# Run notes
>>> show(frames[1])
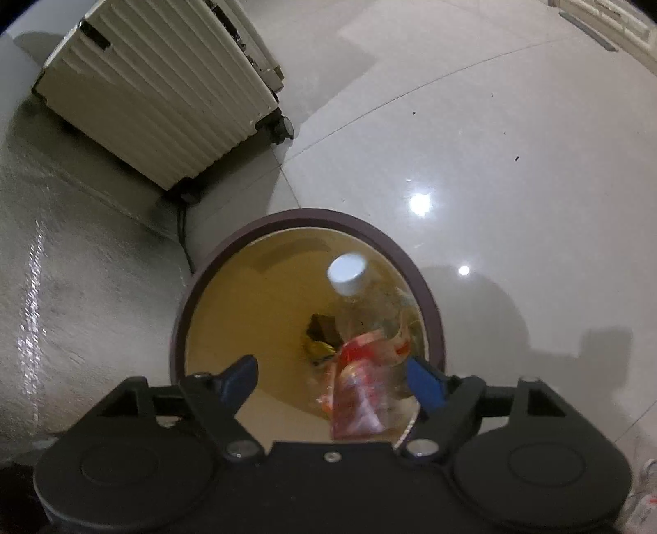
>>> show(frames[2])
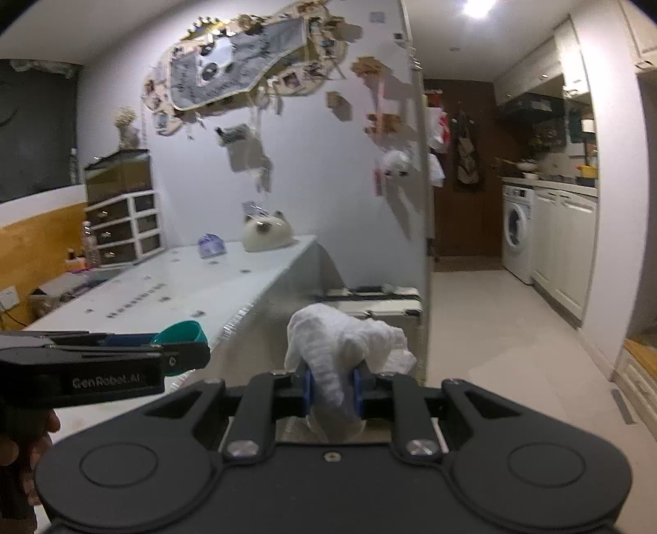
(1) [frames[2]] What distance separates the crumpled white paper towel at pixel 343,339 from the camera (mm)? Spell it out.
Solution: one hundred twenty-two millimetres
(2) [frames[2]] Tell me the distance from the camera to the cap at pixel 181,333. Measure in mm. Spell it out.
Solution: two hundred twelve millimetres
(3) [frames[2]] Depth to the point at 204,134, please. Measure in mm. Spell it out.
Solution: one thousand seventy-four millimetres
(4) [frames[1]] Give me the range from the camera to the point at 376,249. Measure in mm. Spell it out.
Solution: two hundred thirty-four millimetres
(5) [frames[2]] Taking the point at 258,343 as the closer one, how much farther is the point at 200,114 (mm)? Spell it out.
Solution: four hundred fifty-seven millimetres
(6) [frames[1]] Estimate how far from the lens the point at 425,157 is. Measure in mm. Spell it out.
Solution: five hundred twenty-four millimetres
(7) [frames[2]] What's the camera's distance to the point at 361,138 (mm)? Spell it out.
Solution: nine hundred ninety-six millimetres
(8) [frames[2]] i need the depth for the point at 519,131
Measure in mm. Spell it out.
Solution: two thousand five hundred twenty-four millimetres
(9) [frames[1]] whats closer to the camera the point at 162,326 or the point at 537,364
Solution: the point at 537,364
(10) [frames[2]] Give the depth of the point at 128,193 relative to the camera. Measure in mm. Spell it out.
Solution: one thousand six millimetres
